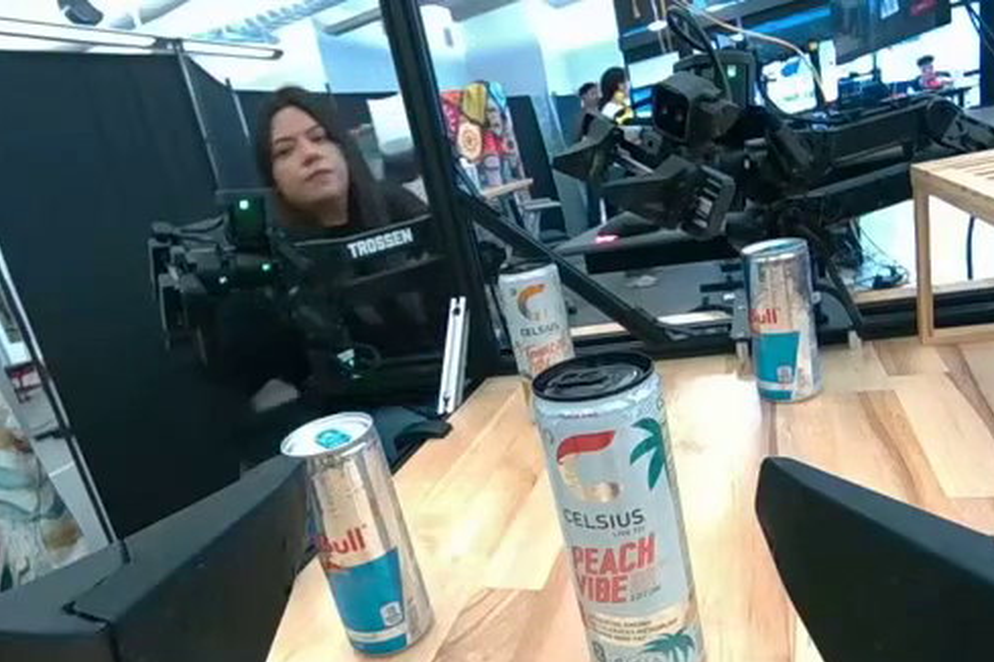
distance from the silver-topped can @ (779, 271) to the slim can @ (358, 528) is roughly 39.8cm
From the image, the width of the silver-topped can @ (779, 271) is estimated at 5.0cm.
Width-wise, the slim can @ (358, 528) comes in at 4.9cm.
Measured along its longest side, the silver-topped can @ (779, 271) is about 13.8cm.
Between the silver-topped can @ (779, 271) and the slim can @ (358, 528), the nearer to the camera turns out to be the slim can.
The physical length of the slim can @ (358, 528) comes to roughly 14.3cm.
